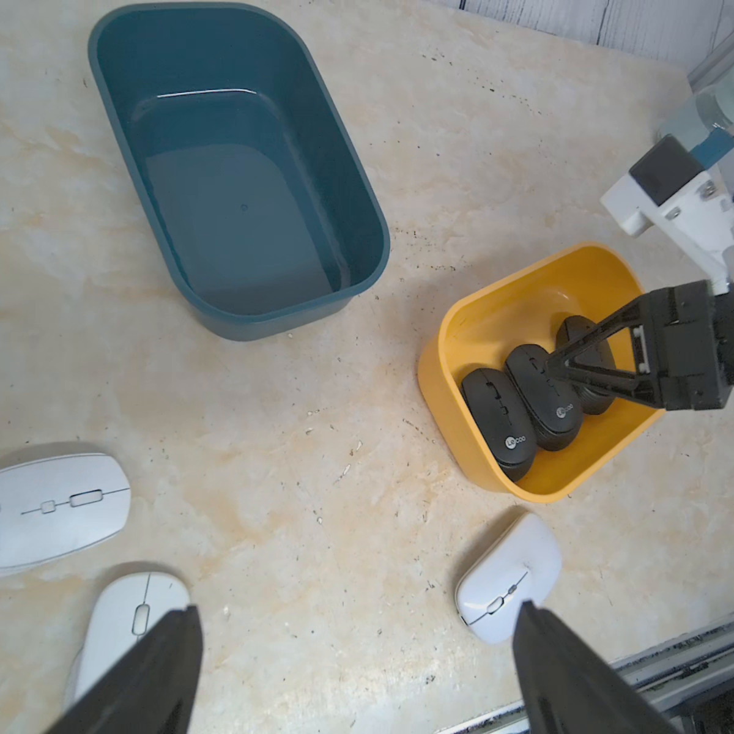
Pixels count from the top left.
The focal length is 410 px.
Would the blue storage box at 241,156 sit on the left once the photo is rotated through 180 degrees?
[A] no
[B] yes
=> A
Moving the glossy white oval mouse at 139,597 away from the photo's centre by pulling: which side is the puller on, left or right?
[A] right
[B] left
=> B
